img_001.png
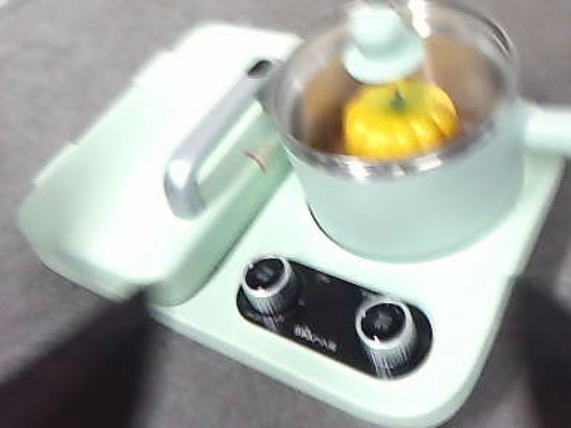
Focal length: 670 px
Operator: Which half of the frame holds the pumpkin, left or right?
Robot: right
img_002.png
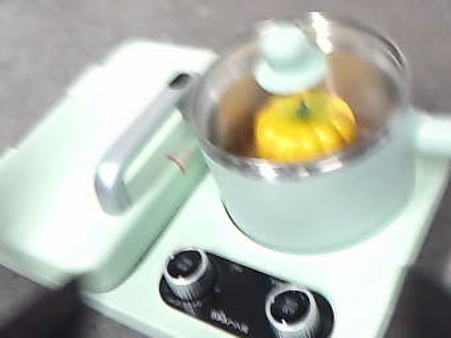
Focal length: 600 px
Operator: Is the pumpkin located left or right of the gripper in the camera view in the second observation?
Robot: right
